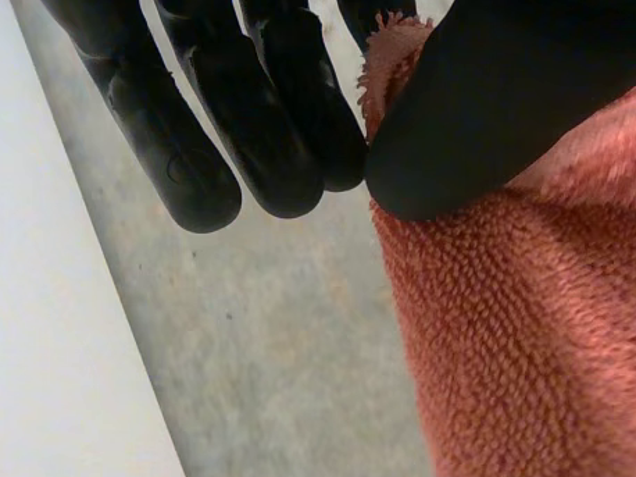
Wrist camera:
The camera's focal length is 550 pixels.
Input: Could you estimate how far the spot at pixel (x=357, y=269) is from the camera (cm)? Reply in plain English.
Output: The camera is 69.8 cm from the spot at pixel (x=357, y=269).
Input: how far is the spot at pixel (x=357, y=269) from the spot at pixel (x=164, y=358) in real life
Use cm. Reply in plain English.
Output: About 27.1 cm.
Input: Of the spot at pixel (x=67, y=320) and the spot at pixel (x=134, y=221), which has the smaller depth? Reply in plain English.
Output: The spot at pixel (x=67, y=320), by the look of it.
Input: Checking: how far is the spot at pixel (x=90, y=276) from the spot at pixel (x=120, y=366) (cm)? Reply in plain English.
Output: About 11.9 cm, straight-line.
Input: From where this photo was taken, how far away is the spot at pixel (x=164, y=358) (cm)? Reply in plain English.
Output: That's 70.9 cm.
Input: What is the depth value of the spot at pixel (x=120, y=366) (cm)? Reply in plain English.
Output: Maybe 66.1 cm.
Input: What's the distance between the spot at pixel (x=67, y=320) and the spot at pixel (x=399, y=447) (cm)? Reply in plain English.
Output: Straight line: 40.9 cm.
